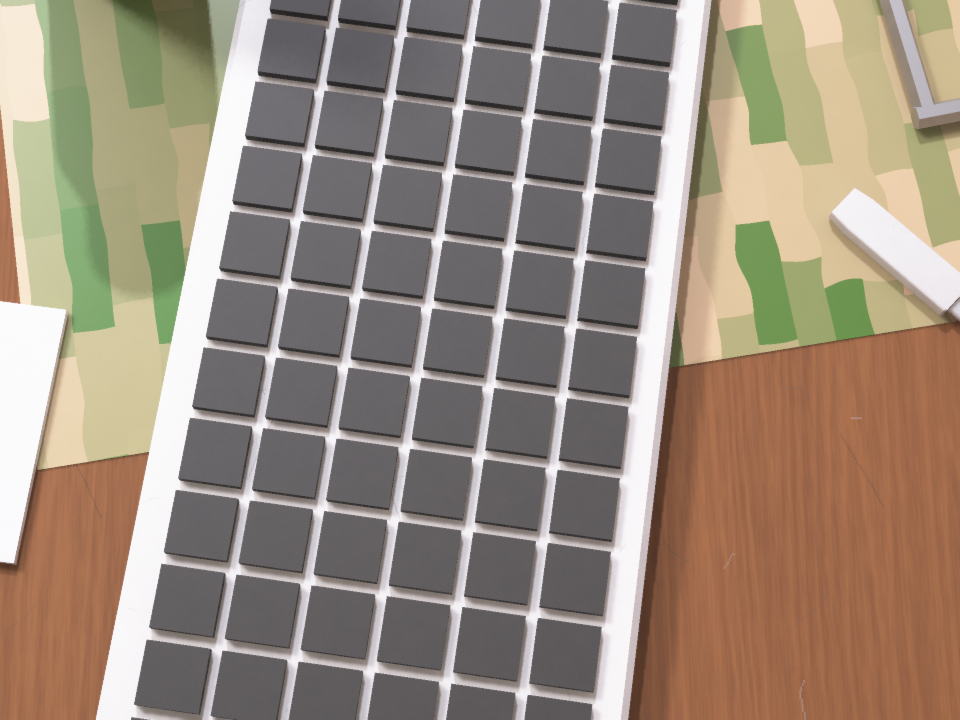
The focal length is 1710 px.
**Question:** how far is the spot at (419, 682) from the spot at (409, 51) in real life
In centimetres, please. Round it.
**Answer:** Best guess: 17 centimetres.

**Question:** Estimate how far from the lens the spot at (409, 51) is. In centimetres, please. Round it.
**Answer:** Depth: 47 centimetres.

**Question:** How far is the spot at (511, 169) located from the spot at (56, 53)? In centimetres, please. Round it.
**Answer:** Around 14 centimetres.

**Question:** depth check: the spot at (23, 46) vs the spot at (419, 682), which is farther
**Answer:** I'd go with the spot at (23, 46).

**Question:** Looking at this photo, what's the depth of the spot at (511, 169)? In centimetres, please. Round it.
**Answer:** About 46 centimetres from the camera.

**Question:** 110 centimetres — is the spot at (56, 53) closer than that to the camera? (yes/no)
**Answer:** Yes.

